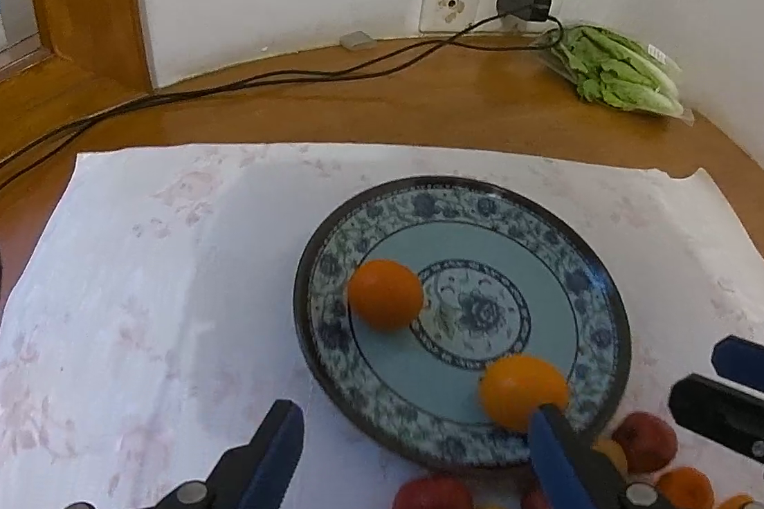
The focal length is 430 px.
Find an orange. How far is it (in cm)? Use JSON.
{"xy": [517, 383], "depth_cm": 17.0}
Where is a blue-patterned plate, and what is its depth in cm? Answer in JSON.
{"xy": [509, 280], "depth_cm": 23.7}
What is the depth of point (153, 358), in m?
0.177
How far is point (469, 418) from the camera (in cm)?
18.5
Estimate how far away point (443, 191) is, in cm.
25.5
